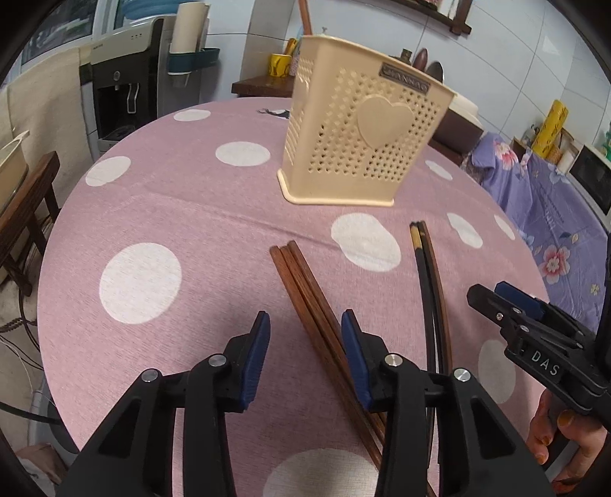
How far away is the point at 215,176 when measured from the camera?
22.5 cm

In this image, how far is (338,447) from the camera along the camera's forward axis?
10.0 centimetres

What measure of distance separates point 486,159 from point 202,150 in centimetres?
79.4

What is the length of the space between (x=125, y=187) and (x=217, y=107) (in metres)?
0.291

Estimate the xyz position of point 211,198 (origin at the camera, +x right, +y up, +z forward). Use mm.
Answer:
(-89, 53, 202)

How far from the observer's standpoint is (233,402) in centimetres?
6.2

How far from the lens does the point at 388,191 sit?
0.791 ft

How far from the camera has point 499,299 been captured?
0.397 ft

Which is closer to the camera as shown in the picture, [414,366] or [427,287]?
[414,366]

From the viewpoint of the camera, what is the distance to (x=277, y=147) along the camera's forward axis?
0.293 m

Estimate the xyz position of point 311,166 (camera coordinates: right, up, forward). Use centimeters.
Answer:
(0.5, 7.8, 19.3)

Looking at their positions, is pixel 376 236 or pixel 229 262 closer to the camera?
pixel 229 262

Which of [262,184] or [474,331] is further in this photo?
[262,184]

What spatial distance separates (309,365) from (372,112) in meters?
0.190

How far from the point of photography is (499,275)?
237mm

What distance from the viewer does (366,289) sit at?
0.176 meters

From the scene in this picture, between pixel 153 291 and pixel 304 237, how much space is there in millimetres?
126

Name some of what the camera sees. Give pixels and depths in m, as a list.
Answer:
- cream utensil holder (358, 138): 0.180 m
- pink dotted counter (183, 213): 0.183 m
